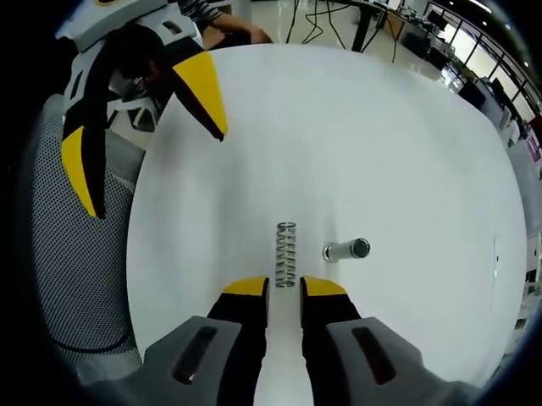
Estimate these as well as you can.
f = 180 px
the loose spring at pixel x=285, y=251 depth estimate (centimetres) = 14.1
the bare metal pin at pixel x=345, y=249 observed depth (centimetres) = 9.9
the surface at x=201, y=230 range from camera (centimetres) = 14.7
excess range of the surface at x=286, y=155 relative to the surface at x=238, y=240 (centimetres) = 2.8
